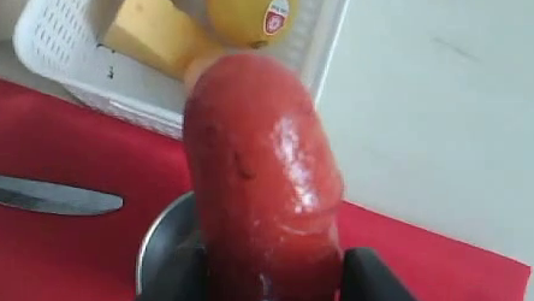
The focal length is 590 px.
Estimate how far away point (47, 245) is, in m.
0.339
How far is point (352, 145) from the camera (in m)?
0.377
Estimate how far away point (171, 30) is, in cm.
34.7
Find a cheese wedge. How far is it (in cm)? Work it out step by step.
Pixel: (150, 30)
Opposite edges: (120, 8), (189, 62)
Size in the image = √((189 − 120)² + (62 − 8)²) = 88 px
Real size ≈ 5.0 cm
Distance = focal length × real size ÷ size in the image = 590 × 5.0 ÷ 88 = 33.5 cm
